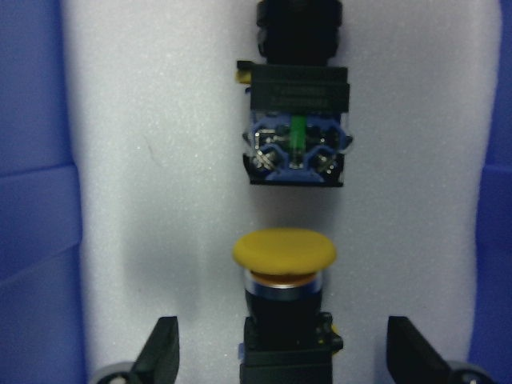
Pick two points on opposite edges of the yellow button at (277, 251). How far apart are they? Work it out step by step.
Real span ≈ 3.9 cm
Endpoints: (233, 251), (335, 251)
Apparent span = 335 - 233 = 102 px
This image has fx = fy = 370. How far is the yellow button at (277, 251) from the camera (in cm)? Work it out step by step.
Depth = focal length × real span / apparent span = 370 × 3.9 / 102 = 14.1 cm
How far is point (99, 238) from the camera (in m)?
0.159
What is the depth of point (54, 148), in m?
0.140
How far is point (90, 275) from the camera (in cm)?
16.1
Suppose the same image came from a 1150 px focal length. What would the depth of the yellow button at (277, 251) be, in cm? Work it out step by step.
Depth = focal length × real span / apparent span = 1150 × 3.9 / 102 = 44.0 cm
